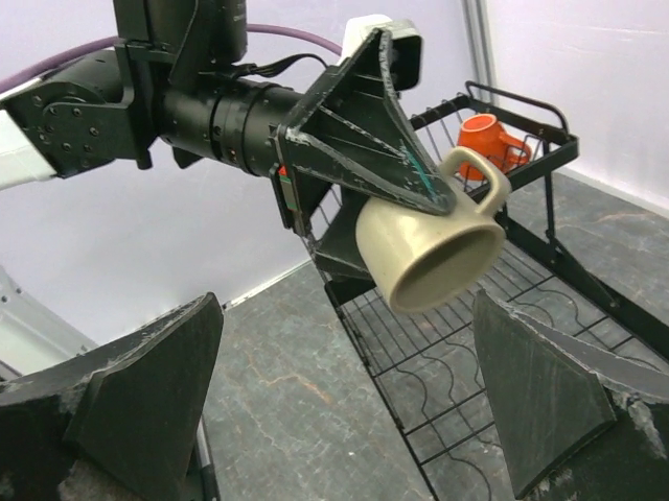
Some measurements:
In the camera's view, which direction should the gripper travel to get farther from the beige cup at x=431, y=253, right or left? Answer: left
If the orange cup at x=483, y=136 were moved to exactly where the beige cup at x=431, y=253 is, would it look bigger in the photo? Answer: yes
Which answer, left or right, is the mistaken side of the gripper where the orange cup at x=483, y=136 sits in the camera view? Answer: left
